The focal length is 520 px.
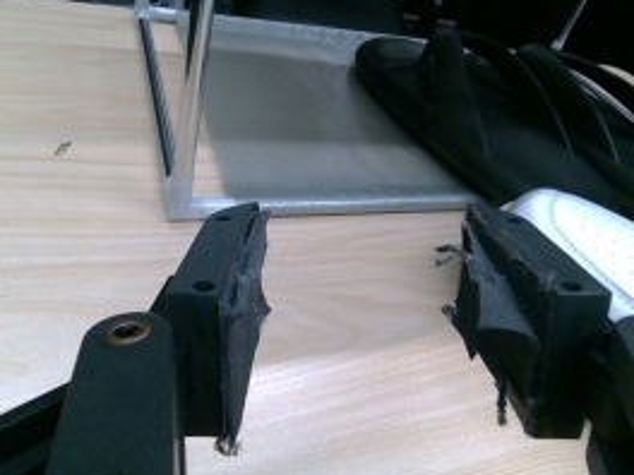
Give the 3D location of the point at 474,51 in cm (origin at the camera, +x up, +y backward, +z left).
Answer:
(16.2, -44.7, -13.7)

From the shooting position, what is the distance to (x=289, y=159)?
0.33 metres

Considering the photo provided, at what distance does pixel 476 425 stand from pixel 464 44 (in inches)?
13.13

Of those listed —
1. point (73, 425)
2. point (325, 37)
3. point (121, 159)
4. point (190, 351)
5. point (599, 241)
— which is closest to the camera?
point (73, 425)

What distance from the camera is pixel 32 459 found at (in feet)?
0.20

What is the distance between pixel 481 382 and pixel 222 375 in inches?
7.87

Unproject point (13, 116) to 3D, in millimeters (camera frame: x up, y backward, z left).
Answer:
(72, -307, 181)

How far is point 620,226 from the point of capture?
24.4 cm

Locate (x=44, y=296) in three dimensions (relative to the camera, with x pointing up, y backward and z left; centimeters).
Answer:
(-2.5, -22.5, 11.8)

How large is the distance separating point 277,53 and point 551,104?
225 millimetres

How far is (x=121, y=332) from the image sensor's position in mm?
72

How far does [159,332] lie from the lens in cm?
7.0

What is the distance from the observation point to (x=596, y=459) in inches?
2.77

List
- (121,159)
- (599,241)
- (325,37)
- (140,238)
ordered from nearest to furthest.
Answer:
(599,241), (140,238), (121,159), (325,37)

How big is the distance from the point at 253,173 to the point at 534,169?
0.597 ft

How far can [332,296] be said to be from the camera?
0.27 meters

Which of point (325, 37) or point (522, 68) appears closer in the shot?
point (522, 68)

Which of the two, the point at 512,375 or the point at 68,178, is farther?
the point at 68,178

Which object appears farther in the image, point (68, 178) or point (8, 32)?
point (8, 32)

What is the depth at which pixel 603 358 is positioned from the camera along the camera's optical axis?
2.83 inches

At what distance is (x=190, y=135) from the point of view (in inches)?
9.70

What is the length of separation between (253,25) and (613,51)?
45.32 inches

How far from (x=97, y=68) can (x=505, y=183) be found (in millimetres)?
293
